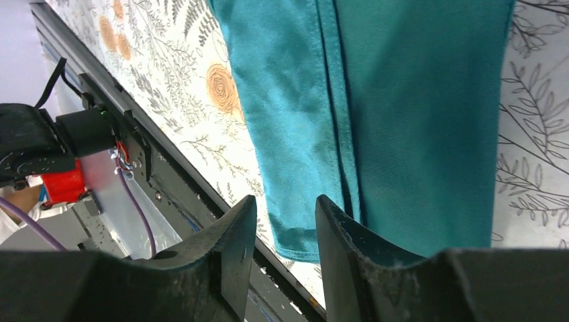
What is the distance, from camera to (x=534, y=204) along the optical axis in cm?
12.3

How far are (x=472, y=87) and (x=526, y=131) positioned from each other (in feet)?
0.09

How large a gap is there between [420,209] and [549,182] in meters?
0.05

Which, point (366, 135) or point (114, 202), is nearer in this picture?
point (366, 135)

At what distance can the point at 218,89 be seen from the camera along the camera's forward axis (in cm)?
23.9

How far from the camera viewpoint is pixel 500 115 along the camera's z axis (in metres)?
0.12

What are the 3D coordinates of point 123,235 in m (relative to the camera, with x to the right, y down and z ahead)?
(-0.405, 0.177, 0.714)

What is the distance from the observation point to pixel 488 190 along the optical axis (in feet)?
0.42

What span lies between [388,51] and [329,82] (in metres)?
0.04

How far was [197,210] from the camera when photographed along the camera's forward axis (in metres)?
0.36

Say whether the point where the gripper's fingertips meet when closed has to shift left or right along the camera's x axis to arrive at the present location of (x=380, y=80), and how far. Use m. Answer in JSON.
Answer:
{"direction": "right", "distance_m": 0.047}

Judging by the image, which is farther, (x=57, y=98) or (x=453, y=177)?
(x=57, y=98)

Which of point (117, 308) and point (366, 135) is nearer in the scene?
point (117, 308)

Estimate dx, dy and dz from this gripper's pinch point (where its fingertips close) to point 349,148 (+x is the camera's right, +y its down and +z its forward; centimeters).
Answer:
(3.6, -2.7, 1.8)

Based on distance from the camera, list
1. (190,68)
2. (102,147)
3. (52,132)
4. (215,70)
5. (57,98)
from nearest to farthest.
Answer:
(215,70) → (190,68) → (52,132) → (102,147) → (57,98)

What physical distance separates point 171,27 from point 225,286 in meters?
0.24

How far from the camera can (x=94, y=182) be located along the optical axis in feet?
2.39

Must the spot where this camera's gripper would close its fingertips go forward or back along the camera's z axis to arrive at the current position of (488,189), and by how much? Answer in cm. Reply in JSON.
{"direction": "back", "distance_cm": 2.2}

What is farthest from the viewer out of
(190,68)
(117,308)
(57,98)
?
(57,98)

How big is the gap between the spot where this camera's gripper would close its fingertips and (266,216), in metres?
0.12

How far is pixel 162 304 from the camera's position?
4.8cm

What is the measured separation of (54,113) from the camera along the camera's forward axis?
25.67 inches

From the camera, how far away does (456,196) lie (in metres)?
0.14

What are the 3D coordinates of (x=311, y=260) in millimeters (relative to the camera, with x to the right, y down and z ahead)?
(19, 74, 224)

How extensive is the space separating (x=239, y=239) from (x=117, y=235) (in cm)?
80.9

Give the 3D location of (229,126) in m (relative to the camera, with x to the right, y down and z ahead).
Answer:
(-0.049, -0.032, 0.248)

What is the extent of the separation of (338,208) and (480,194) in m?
0.07
